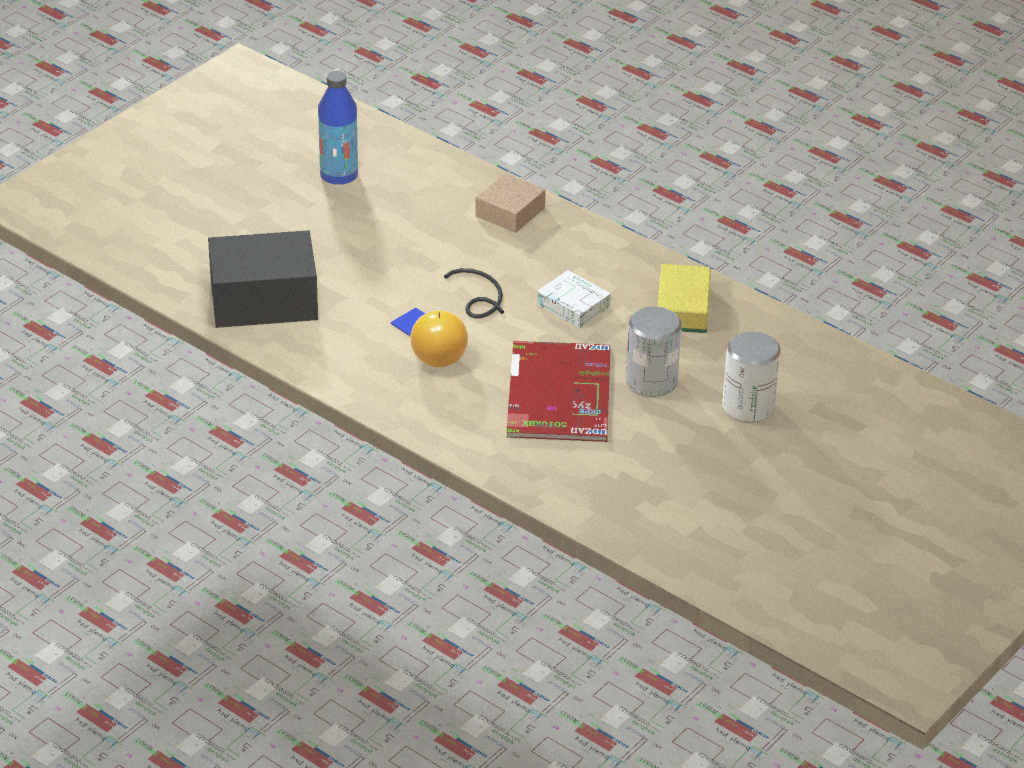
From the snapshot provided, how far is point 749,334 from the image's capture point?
3.899 meters

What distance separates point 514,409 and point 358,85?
2.128 meters

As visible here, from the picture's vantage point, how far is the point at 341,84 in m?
4.255

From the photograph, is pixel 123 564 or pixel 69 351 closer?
pixel 123 564

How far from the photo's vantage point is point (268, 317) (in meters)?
4.069

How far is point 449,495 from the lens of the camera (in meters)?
4.913

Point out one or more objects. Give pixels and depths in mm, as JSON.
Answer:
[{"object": "bottle", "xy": [338, 132], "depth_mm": 4290}, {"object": "box", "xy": [263, 278], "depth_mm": 4028}]

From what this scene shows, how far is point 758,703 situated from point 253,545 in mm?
913

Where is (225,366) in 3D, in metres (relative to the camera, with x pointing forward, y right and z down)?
(5.180, -0.527, -0.032)

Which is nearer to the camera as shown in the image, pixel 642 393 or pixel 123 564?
pixel 642 393

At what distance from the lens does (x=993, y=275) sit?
5438 mm

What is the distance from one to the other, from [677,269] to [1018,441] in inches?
22.48

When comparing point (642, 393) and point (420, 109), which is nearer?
point (642, 393)

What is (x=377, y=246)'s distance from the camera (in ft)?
13.873

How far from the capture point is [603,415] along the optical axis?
3914 millimetres

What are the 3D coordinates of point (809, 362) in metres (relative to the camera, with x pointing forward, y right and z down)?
(4.030, 0.426, -0.031)

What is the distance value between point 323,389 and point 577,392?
35.8 cm

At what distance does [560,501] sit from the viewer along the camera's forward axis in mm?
3788
